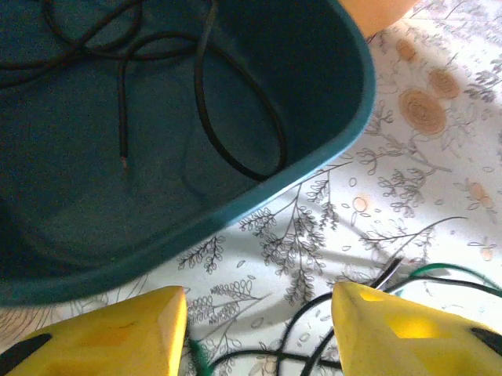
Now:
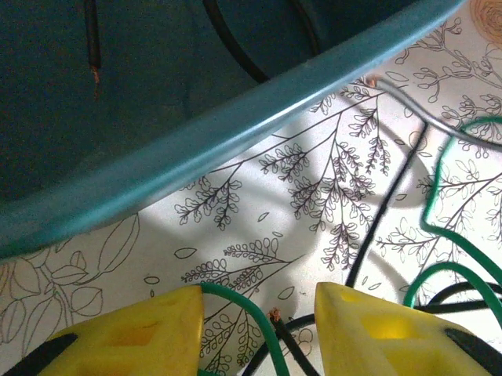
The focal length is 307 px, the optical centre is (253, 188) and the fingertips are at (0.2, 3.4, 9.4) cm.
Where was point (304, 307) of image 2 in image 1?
[271, 333]
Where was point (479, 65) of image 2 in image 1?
[407, 146]
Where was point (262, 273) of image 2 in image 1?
[239, 307]
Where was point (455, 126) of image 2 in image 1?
[388, 193]
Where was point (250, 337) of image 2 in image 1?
[229, 357]
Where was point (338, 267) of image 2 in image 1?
[297, 303]
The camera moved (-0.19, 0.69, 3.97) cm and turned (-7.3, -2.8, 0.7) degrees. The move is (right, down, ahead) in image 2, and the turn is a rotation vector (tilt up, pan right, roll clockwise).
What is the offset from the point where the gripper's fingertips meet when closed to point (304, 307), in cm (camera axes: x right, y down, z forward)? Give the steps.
In image 1: (271, 333)
Lens distortion: small
Corrected for the turn = (271, 333) rotated by (7.3, 2.8, -0.7) degrees = (286, 288)
Parallax in y = 288 - 307 = -19 px
Pixels from centre = 288 - 188 = 100 px
Depth = (focal length * move down - pixels from centre * move ahead) / parallax = (307 * 0.69 - 100 * 3.97) / (-19) = (211.83 - 397) / (-19) = -185.17 / (-19) = 9.7 cm
Right of the camera = (x - centre x) * depth / focal length = (304 - 253) * 9.7 / 307 = 1.6 cm
Down from the camera = (y - centre y) * depth / focal length = (307 - 188) * 9.7 / 307 = 3.8 cm
From the fingertips = (right, down, depth) - fingertips = (1.6, 3.8, 9.7) - (0.2, 3.4, 9.4) = (1.4, 0.4, 0.3) cm
Between the fingers? yes
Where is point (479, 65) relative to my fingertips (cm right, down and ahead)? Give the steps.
In image 1: (407, 146)
Lens distortion: small
Corrected for the turn = (407, 146) rotated by (7.3, 2.8, -0.7) degrees = (430, 101)
Parallax in x = 430 - 479 = -49 px
Pixels from centre = 430 - 253 = 177 px
Depth = (focal length * move right - pixels from centre * move ahead) / parallax = (307 * (-0.19) - 177 * 3.97) / (-49) = (-58.33 - 702.69) / (-49) = -761.02 / (-49) = 15.5 cm
Right of the camera ≈ 11.6 cm
Down from the camera ≈ -6.3 cm
From the fingertips = (right, down, depth) - fingertips = (11.6, -6.3, 15.5) - (0.2, 3.4, 9.4) = (11.4, -9.7, 6.1) cm
Between the fingers? no
